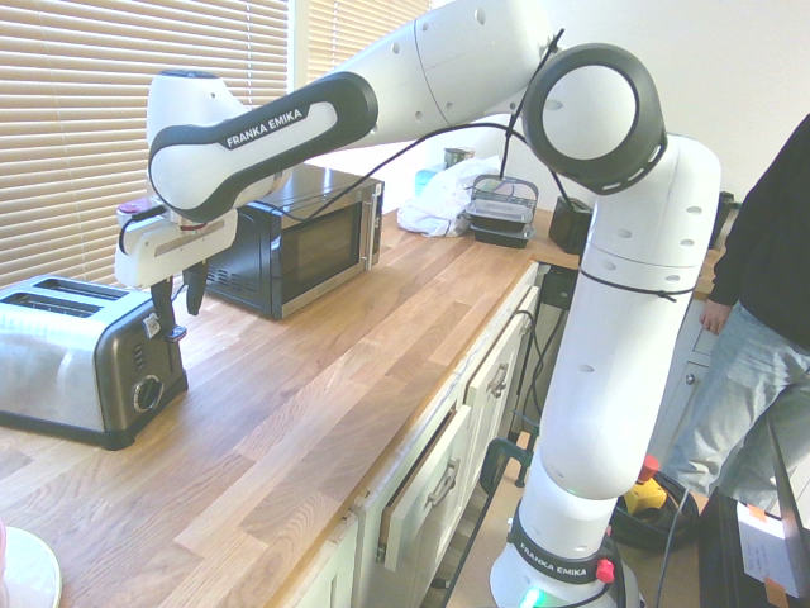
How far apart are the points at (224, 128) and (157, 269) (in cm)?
24.7
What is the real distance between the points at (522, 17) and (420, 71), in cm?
9.6
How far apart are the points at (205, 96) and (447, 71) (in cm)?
29.5
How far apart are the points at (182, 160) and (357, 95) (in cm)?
18.6
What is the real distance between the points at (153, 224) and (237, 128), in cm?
22.1
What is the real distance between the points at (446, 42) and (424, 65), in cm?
2.6
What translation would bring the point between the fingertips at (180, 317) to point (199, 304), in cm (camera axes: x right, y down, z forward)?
2.2, -1.9, 1.7
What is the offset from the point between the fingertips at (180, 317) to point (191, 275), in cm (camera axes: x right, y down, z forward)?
1.9, -6.3, -0.5
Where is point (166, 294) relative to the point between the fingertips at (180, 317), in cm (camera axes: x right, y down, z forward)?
1.2, -3.3, -6.9
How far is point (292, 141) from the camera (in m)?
0.474
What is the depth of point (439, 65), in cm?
44.9
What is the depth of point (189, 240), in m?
0.683
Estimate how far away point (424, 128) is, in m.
0.497
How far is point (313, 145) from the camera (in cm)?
47.3
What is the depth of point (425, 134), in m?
0.512
